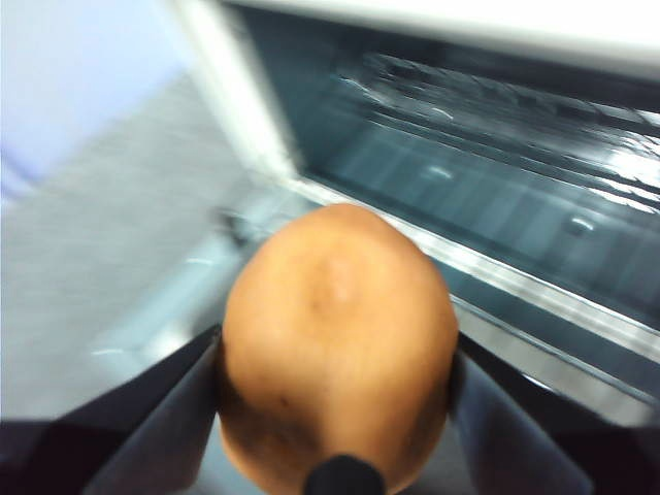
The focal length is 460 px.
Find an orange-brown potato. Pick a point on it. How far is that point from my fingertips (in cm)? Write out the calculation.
Where the fingertips would meet: at (337, 335), depth ~ 13.4 cm
Orange-brown potato: at (340, 330), depth ~ 9.4 cm
Forward = object depth - fingertip depth = 9.4 - 13.4 = -4.0 cm
Right of the fingertips ~ 0.1 cm
Down from the fingertips ~ -0.9 cm
Distance = sqrt(forward**2 + right**2 + down**2) = sqrt((-4.0)**2 + 0.1**2 + (-0.9)**2) = 4.1 cm
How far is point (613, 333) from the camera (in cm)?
21.6
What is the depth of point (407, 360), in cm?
9.5
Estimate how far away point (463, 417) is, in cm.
11.3
